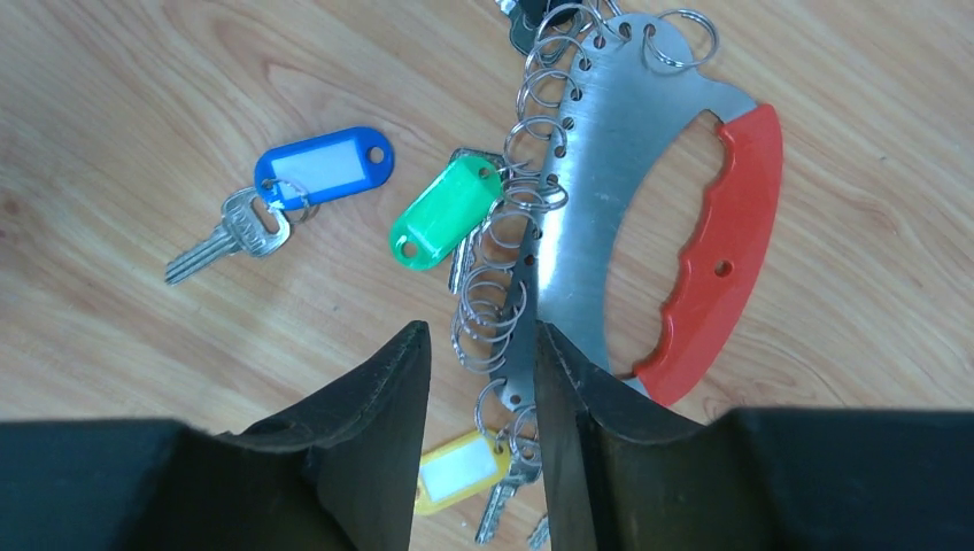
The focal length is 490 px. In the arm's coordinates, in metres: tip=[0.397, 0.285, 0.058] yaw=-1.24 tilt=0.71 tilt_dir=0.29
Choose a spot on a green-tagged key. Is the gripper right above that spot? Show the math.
Green-tagged key: pixel (448, 211)
Where the gripper would land: (464, 301)
Gap right in the picture ≈ -0.005 m
Gap up in the picture ≈ 0.035 m
Picture right, in the arm's axes = (cos(yaw), sin(yaw)) = (cos(-1.24), sin(-1.24)) = (0.325, -0.946)
Picture up, in the arm's axes = (-sin(yaw), cos(yaw)) = (0.946, 0.325)
Move = gap right × picture right + gap up × picture up = -0.005 × (0.325, -0.946) + 0.035 × (0.946, 0.325) = (0.031, 0.016) m
New position = tip + move = (0.397, 0.285) + (0.031, 0.016) = (0.428, 0.301) m
Distance to move = √(0.031² + 0.016²) = 0.035 m
Lined up (within 0.02 m)? 0.035 ≥ 0.02, so no
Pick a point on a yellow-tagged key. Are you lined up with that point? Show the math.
Yellow-tagged key: pixel (468, 464)
Where the gripper would land: (464, 301)
Gap right in the picture ≈ 0.001 m
Gap up in the picture ≈ -0.068 m
Picture right, in the arm's axes = (cos(yaw), sin(yaw)) = (cos(-1.24), sin(-1.24)) = (0.325, -0.946)
Picture up, in the arm's axes = (-sin(yaw), cos(yaw)) = (0.946, 0.325)
Move = gap right × picture right + gap up × picture up = 0.001 × (0.325, -0.946) + (-0.068) × (0.946, 0.325) = (-0.064, -0.023) m
New position = tip + move = (0.397, 0.285) + (-0.064, -0.023) = (0.333, 0.262) m
Distance to move = √((-0.064)² + (-0.023)²) = 0.068 m
Lined up (within 0.02 m)? 0.068 ≥ 0.02, so no
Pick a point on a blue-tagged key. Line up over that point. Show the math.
Blue-tagged key: pixel (312, 171)
Where the gripper would land: (464, 301)
Gap right in the picture ≈ -0.052 m
Gap up in the picture ≈ 0.049 m
Picture right, in the arm's axes = (cos(yaw), sin(yaw)) = (cos(-1.24), sin(-1.24)) = (0.325, -0.946)
Picture up, in the arm's axes = (-sin(yaw), cos(yaw)) = (0.946, 0.325)
Move = gap right × picture right + gap up × picture up = -0.052 × (0.325, -0.946) + 0.049 × (0.946, 0.325) = (0.029, 0.065) m
New position = tip + move = (0.397, 0.285) + (0.029, 0.065) = (0.426, 0.350) m
Distance to move = √(0.029² + 0.065²) = 0.071 m
Already lined up (within 0.02 m)? 0.071 ≥ 0.02, so no
